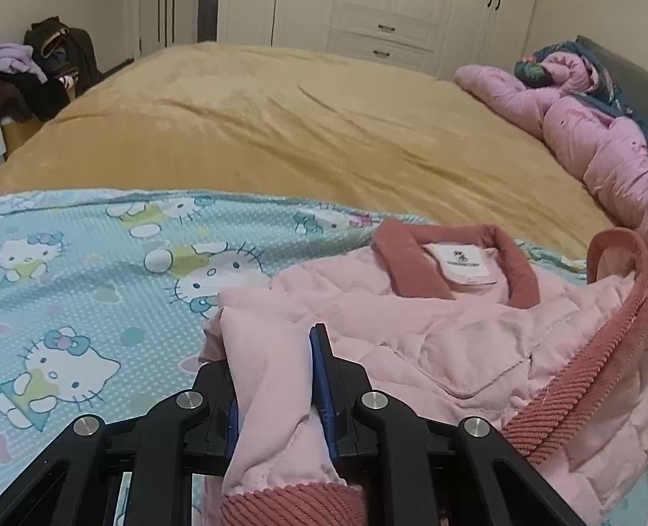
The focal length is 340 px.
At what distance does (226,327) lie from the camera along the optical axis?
0.106 meters

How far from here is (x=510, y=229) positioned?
1.710 ft

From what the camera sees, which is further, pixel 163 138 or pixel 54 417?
pixel 163 138

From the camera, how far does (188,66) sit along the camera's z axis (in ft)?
2.923

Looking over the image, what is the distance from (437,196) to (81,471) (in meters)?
0.572

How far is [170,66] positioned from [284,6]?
58.08 inches

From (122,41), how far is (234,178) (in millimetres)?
2992

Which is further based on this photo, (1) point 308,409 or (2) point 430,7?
(2) point 430,7

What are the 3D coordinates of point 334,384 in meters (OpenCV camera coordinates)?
(0.004, 0.033, 0.088)

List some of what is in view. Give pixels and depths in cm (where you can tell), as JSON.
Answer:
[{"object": "pink quilted jacket", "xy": [461, 340]}, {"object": "mustard yellow cover", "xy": [280, 126], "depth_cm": 61.5}, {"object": "blue Hello Kitty sheet", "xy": [23, 290], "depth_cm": 25.1}, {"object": "bunched pink duvet", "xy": [609, 143]}]

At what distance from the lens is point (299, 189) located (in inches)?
18.59

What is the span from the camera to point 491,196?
58.8cm

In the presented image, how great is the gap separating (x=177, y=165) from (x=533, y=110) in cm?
128.9

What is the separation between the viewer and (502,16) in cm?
182.0

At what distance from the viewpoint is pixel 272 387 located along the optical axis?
0.085 metres

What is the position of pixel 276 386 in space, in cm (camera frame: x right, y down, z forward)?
(-1.2, 3.3, 8.5)

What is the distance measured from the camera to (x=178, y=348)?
271 millimetres

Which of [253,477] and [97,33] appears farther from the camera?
[97,33]
